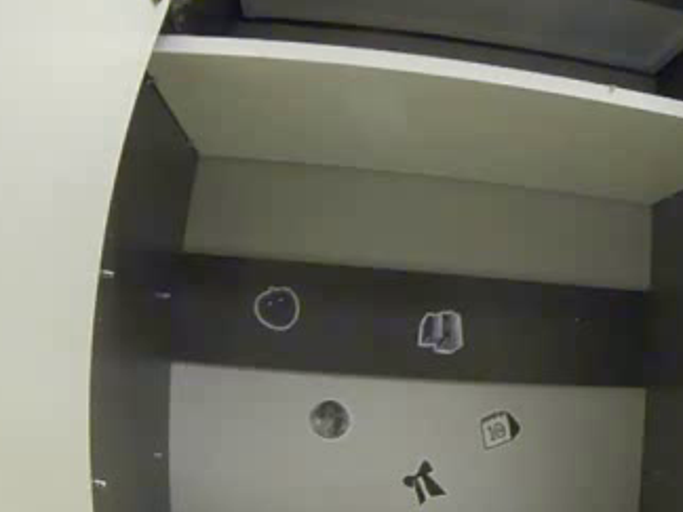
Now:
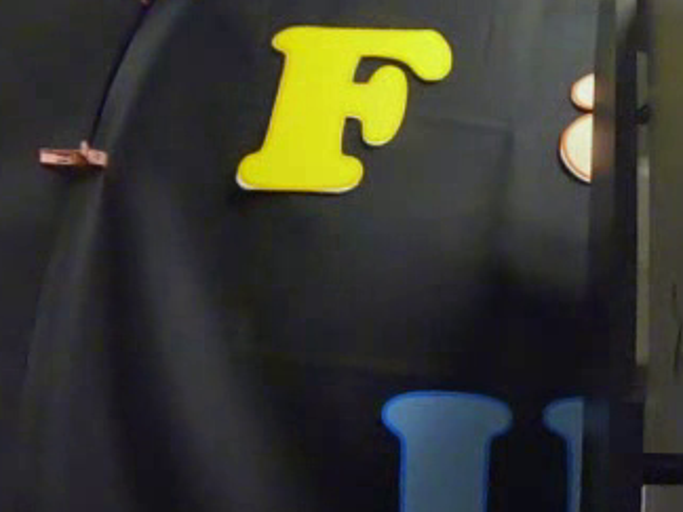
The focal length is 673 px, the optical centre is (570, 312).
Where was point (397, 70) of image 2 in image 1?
out of view
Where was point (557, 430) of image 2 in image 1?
hidden
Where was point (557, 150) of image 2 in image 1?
hidden
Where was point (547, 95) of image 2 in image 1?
hidden
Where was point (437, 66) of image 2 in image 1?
out of view
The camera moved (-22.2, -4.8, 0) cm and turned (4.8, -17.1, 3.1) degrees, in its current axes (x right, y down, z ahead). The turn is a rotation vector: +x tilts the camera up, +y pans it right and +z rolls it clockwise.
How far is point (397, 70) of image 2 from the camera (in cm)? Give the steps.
Same point in image 1: out of view, so can't triangulate
Depth by eye ~ 86.3 cm
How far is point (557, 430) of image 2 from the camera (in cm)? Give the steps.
Same point in image 1: hidden, so can't triangulate
Depth by eye ~ 77.4 cm
